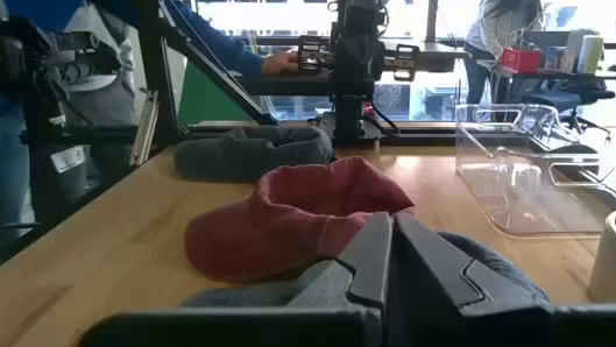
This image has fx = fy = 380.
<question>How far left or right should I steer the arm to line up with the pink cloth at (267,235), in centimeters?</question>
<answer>left by 10.1 cm</answer>
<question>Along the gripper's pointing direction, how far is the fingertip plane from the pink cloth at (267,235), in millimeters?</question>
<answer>approx. 224 mm</answer>
